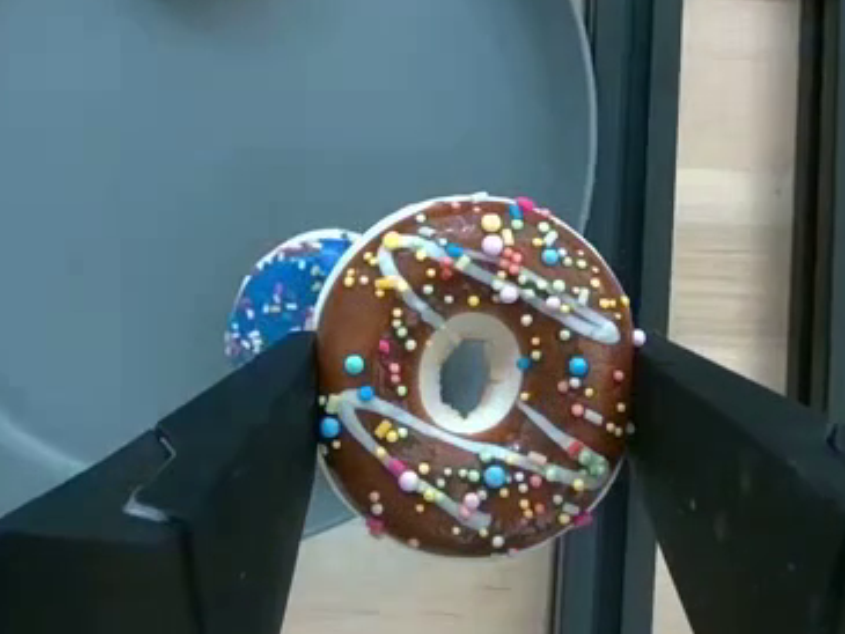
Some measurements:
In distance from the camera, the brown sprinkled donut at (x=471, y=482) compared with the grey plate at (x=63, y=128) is closer.
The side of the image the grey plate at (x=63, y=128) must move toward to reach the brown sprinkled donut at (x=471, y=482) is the right.
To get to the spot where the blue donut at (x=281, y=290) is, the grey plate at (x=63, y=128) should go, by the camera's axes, 2.4 in to the right, 1.6 in down and 1.0 in back.
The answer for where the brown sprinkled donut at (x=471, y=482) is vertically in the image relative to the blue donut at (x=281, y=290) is down.
